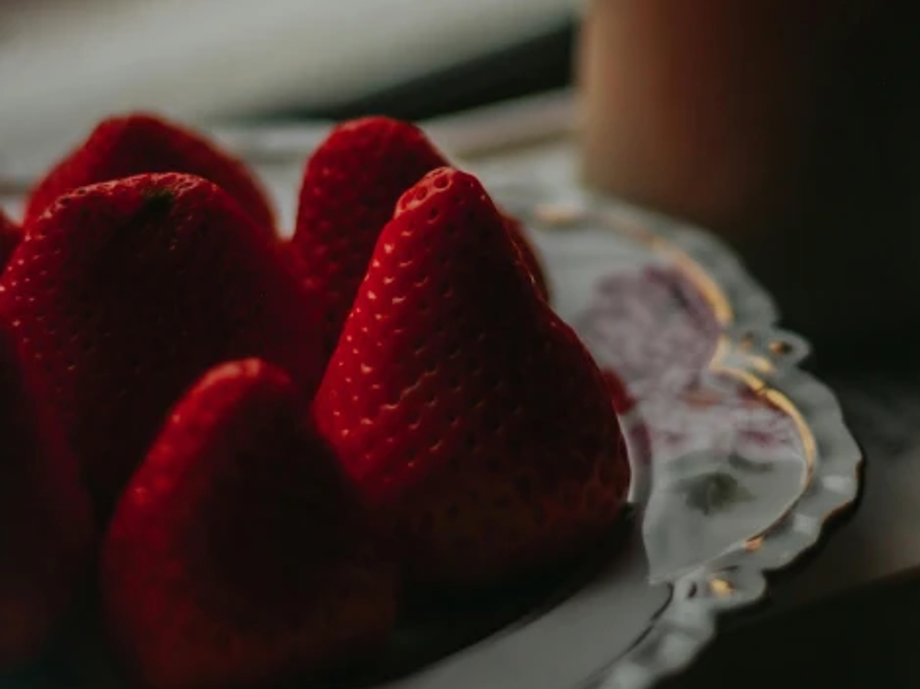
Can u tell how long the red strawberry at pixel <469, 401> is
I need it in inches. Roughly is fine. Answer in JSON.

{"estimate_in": 2}

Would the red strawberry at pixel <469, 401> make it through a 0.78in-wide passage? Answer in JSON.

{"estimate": false}

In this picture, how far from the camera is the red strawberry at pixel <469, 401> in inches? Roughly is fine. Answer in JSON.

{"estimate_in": 13}

